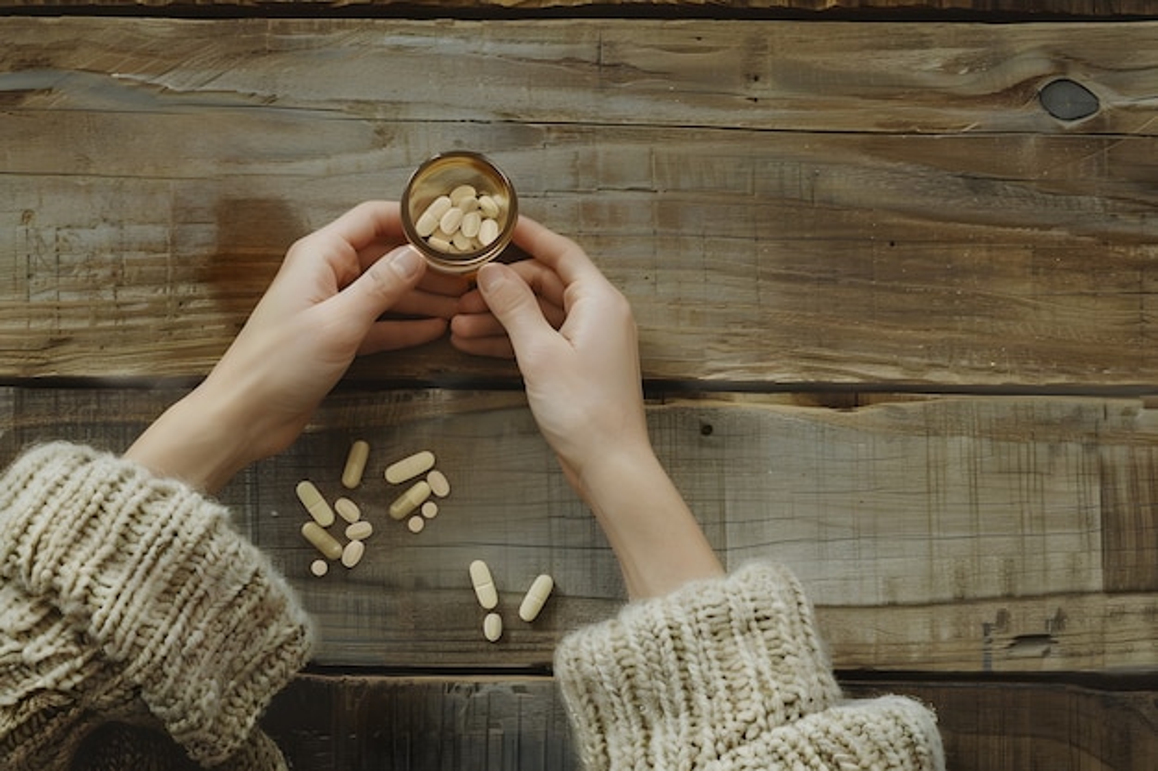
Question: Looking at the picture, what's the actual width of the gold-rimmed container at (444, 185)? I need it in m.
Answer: 0.056 m

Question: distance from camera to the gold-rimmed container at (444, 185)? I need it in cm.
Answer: 84.9 cm

